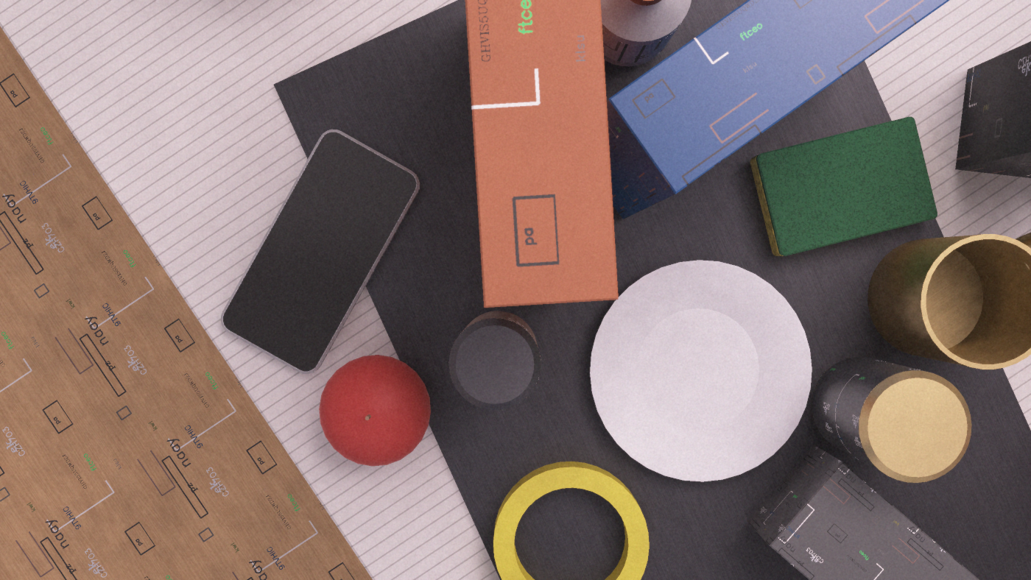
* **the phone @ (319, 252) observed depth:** 82.0 cm.
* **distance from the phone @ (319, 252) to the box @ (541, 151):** 35.3 cm.
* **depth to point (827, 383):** 80.1 cm.
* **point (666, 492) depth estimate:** 83.0 cm.
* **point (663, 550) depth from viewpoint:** 83.1 cm.
